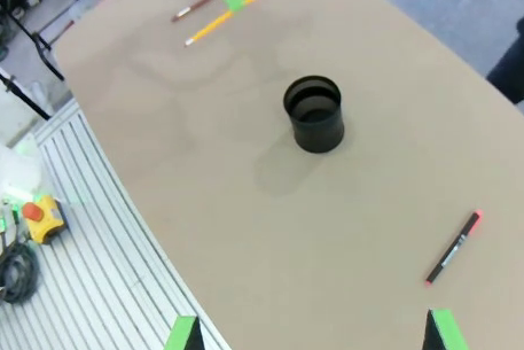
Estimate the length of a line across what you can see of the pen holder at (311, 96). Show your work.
Actual span ≈ 11.9 cm
Opposite edges: (306, 77), (325, 152)
Span in the image = √((325 - 306)² + (152 - 77)²) = 77 px
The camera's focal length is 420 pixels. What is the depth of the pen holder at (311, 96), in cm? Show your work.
Depth = focal length · actual span / span in the image = 420 · 11.9 / 77 = 64.9 cm
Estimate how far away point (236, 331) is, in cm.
58.6
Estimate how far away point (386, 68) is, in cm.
68.9
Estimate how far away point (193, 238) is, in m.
0.638
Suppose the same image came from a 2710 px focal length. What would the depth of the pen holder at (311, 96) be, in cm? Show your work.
Depth = focal length · actual span / span in the image = 2710 · 11.9 / 77 = 418.8 cm
